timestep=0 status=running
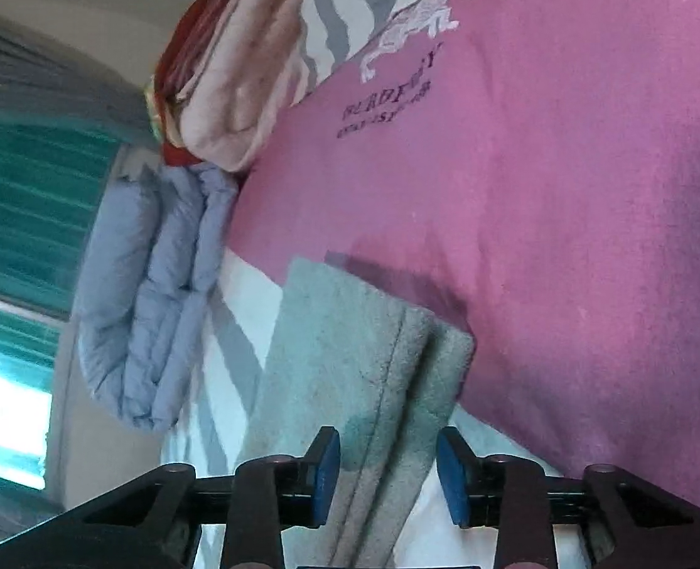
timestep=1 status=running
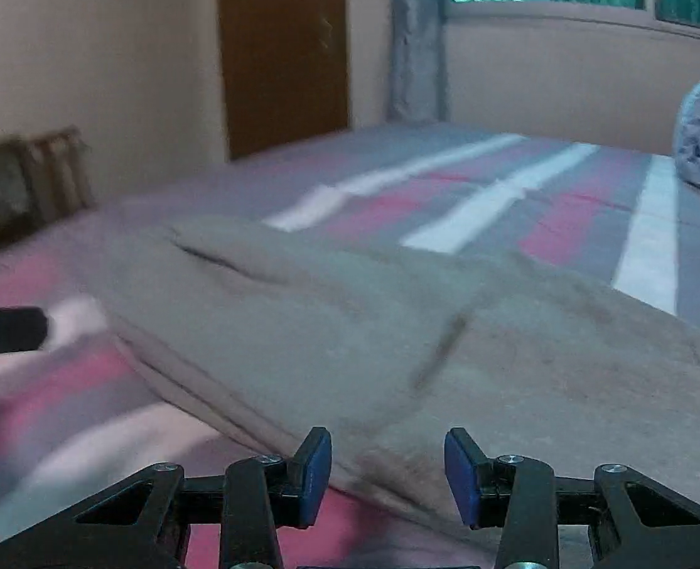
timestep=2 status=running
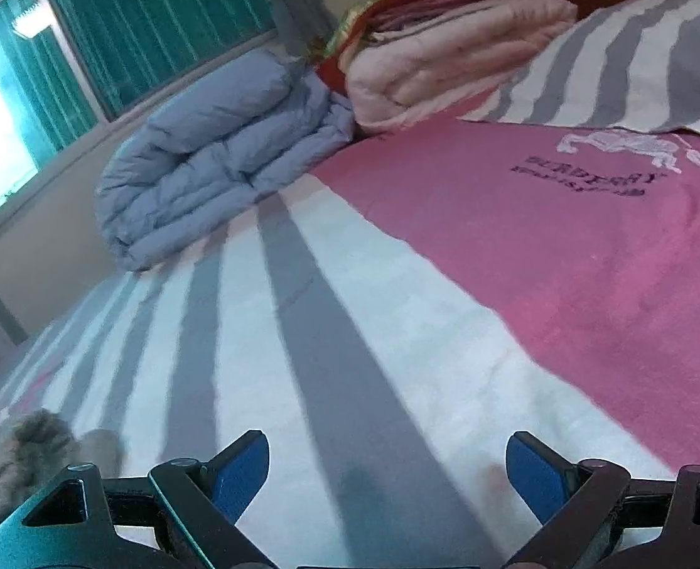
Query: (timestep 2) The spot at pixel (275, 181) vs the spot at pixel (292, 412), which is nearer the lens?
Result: The spot at pixel (292, 412).
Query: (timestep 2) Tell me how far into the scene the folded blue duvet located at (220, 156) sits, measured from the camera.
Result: 0.841 m.
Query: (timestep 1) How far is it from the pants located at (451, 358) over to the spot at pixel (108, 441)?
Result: 0.179 m.
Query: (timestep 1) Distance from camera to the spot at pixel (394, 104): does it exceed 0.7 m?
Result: Yes.
